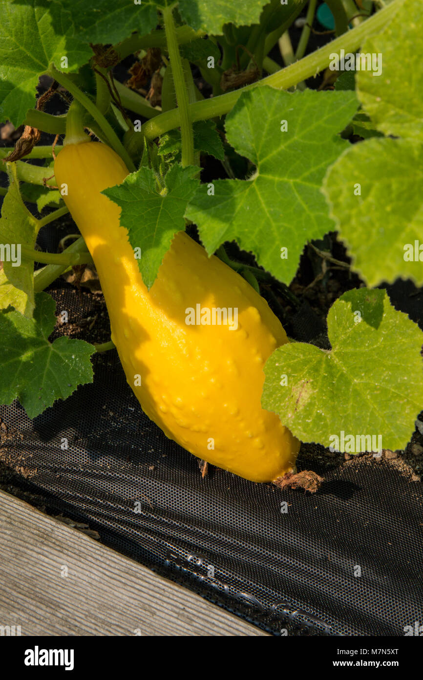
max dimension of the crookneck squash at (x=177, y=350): 8.5 inches.
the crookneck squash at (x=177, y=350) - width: 3.2 inches.
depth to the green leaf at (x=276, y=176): 15.9 inches.
